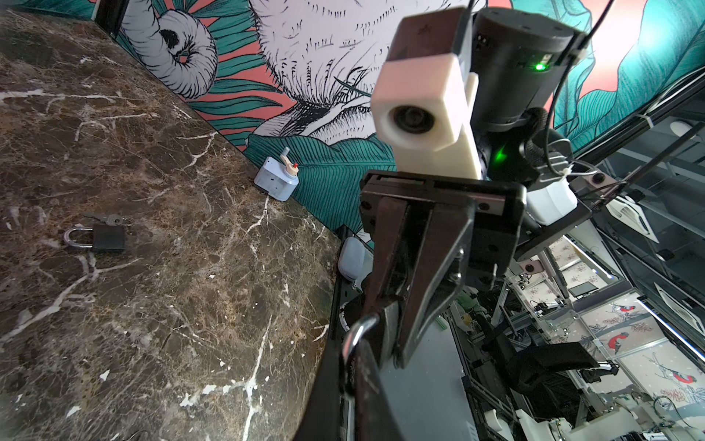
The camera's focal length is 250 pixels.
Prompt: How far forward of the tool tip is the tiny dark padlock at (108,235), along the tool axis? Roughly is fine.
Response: 20 cm

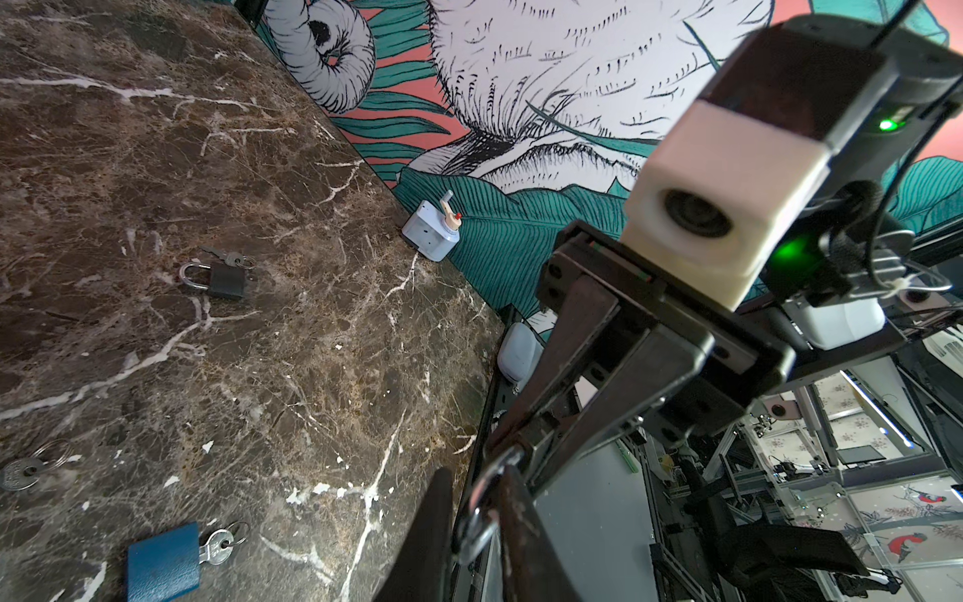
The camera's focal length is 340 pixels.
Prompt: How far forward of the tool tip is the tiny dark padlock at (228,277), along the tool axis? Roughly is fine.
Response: 24 cm

